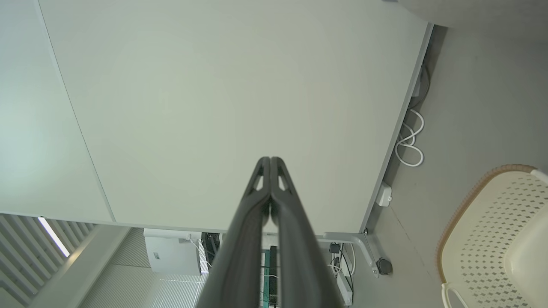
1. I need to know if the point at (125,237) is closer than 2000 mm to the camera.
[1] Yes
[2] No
[2]
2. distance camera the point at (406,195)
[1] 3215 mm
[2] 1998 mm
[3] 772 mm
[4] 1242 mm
[3]
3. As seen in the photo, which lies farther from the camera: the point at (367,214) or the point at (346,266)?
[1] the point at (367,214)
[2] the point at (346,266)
[2]
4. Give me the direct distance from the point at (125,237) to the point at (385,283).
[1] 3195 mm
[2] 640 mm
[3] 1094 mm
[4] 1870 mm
[1]
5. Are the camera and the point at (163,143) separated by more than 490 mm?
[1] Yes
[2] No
[1]
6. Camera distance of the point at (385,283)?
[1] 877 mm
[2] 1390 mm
[1]
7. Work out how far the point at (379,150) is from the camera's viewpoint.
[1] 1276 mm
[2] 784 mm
[2]
